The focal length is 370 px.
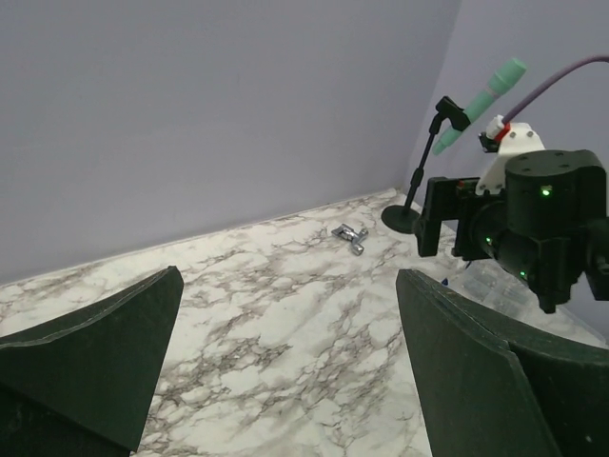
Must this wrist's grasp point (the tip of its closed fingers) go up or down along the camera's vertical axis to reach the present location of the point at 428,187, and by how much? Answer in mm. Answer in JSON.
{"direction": "up", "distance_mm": 72}

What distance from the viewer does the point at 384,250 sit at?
85.7 cm

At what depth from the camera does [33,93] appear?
51.0 cm

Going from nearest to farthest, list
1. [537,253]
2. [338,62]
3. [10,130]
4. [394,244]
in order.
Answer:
[537,253] < [10,130] < [338,62] < [394,244]

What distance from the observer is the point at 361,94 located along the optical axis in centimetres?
83.0

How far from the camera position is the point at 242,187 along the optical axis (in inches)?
31.58

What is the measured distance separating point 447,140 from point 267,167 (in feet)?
1.283

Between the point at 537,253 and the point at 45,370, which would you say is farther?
the point at 537,253

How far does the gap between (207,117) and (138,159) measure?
0.466 feet

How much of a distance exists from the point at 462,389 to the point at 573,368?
0.041 meters

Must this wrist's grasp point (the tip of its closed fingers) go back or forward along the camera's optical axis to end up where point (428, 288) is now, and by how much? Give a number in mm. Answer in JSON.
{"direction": "back", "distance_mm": 31}

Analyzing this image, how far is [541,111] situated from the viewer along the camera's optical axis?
2.476 ft

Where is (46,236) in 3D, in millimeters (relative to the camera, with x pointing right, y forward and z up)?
(-449, 635, -6)

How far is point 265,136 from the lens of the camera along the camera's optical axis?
759 mm

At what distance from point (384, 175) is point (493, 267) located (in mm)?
375

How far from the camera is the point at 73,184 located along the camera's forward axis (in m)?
0.610

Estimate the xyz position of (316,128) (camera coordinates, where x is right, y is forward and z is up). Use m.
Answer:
(0.021, 0.819, 0.231)

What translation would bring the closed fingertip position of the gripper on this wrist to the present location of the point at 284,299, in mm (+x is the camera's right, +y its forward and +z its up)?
(-35, 549, -105)

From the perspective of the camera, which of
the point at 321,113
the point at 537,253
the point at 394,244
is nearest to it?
the point at 537,253

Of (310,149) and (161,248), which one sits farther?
(310,149)

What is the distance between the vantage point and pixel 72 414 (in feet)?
0.263

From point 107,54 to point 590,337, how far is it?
3.221 feet

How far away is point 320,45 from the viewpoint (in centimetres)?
70.4

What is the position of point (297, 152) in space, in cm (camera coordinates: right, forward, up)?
(-2.2, 83.0, 17.9)

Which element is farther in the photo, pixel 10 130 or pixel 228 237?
pixel 228 237

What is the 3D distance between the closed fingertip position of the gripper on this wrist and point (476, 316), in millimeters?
74

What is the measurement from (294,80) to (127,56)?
299 millimetres
